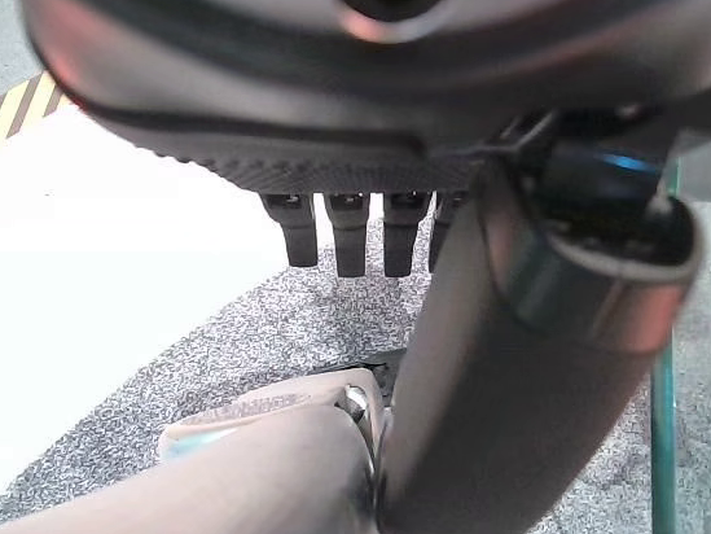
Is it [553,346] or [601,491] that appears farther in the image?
[601,491]

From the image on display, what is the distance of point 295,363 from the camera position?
18.88 inches

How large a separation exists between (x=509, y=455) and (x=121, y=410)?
51.5cm

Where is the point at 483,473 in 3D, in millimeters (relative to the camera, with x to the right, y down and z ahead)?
(22, 36, 66)

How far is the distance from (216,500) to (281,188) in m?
0.065

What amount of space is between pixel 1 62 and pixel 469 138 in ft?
2.691

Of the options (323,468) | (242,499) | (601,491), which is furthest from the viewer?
(601,491)

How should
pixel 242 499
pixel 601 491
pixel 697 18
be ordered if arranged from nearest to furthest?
pixel 697 18
pixel 242 499
pixel 601 491

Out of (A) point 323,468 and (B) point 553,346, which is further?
(A) point 323,468

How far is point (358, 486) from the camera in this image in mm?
103

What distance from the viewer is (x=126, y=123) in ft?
0.206

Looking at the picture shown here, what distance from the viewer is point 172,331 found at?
487 millimetres

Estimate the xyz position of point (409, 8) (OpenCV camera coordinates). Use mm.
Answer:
(7, -34, 54)

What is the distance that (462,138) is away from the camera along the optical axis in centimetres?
6.5

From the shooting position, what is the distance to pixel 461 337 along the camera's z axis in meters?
0.063

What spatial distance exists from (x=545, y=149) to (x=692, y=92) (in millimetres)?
22

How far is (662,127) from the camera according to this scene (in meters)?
0.064

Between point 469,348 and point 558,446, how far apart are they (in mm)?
24

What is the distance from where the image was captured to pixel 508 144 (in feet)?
0.209

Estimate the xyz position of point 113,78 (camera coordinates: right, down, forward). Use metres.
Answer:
(-0.036, -0.028, 0.062)

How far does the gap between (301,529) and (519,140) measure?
3.50 inches

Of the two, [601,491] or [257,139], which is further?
[601,491]

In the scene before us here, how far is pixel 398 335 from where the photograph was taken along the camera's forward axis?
493 millimetres
